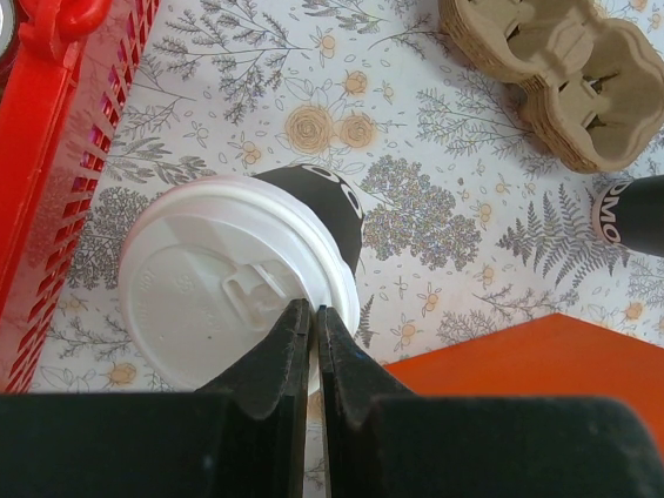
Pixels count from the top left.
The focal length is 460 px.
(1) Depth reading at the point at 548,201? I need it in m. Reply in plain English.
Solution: Looks like 0.445 m.
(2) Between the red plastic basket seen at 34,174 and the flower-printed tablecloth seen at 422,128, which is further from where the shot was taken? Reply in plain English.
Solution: The flower-printed tablecloth.
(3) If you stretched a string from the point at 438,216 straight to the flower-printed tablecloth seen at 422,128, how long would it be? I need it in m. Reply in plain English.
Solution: About 0.079 m.
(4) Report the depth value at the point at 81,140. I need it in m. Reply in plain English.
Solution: About 0.227 m from the camera.
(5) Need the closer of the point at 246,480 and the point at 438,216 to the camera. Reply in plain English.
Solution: The point at 246,480 is closer to the camera.
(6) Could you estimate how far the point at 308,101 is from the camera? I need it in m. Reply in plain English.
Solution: Close to 0.377 m.
